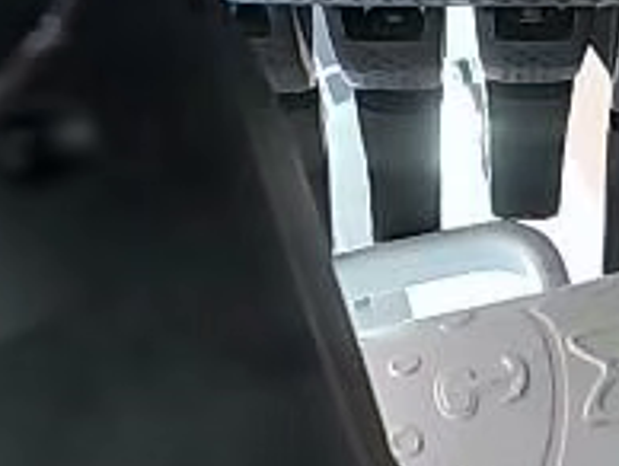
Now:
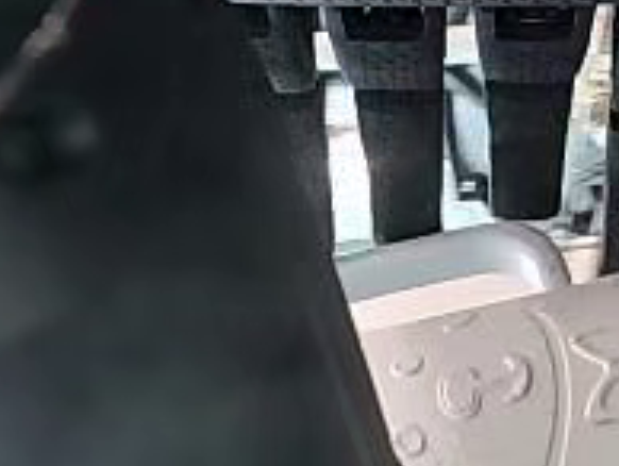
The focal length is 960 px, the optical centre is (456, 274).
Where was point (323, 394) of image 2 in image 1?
on the gripper
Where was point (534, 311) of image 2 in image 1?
moved
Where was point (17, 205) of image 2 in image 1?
on the gripper
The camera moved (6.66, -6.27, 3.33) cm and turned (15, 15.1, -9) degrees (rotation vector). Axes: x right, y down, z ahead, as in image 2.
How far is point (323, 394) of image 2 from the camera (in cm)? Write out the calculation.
Same point in image 1: it moves with the camera, so can't triangulate
Depth by eye ≈ 5.2 cm
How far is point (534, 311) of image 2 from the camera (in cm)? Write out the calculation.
Same point in image 1: it moved, so can't triangulate
Depth by eye ≈ 12.3 cm
